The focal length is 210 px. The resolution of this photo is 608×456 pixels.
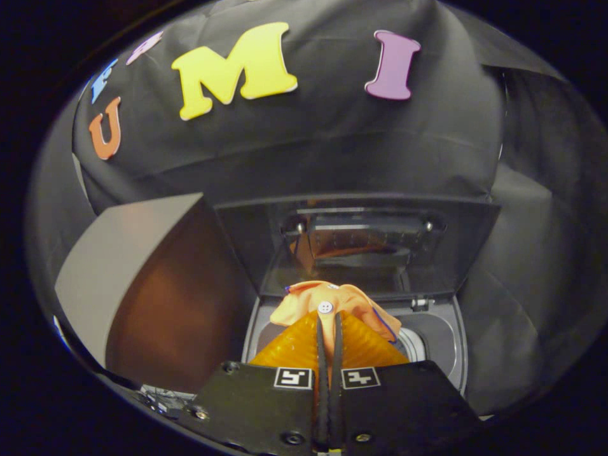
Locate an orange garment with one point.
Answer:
[326, 301]

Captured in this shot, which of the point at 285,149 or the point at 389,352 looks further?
the point at 285,149

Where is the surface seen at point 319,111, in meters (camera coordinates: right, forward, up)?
(0.029, 0.463, 0.357)

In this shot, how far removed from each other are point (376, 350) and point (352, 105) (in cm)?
58.5

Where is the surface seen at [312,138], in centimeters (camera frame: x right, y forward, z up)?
(1.7, 52.3, 28.5)

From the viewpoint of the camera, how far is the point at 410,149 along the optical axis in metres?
0.504

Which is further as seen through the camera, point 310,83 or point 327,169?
point 327,169

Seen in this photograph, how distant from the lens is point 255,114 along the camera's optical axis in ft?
1.546

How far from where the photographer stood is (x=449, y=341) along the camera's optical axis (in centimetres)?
23.5

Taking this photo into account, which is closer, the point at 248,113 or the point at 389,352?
the point at 389,352

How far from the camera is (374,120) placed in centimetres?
46.9

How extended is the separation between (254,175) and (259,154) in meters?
0.084

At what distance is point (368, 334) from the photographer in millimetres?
100

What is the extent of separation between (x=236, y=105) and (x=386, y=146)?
1.497 feet

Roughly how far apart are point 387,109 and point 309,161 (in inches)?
11.51

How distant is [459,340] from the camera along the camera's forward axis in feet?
0.737

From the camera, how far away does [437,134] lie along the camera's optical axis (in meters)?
0.433

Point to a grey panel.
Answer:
[129,273]

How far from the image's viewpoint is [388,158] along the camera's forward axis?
539mm
